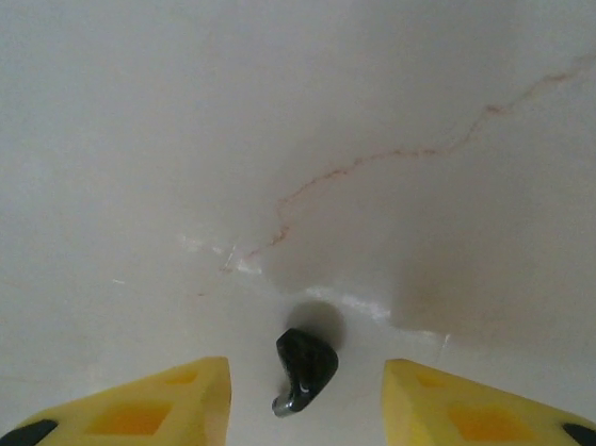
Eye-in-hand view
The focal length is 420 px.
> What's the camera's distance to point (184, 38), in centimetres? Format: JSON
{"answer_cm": 8.7}
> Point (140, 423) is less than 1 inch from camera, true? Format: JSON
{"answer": false}
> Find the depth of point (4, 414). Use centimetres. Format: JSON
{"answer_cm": 16.8}
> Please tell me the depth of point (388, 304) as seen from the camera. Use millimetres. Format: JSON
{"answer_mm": 100}
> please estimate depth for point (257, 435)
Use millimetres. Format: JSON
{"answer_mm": 132}
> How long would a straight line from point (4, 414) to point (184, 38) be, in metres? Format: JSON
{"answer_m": 0.170}
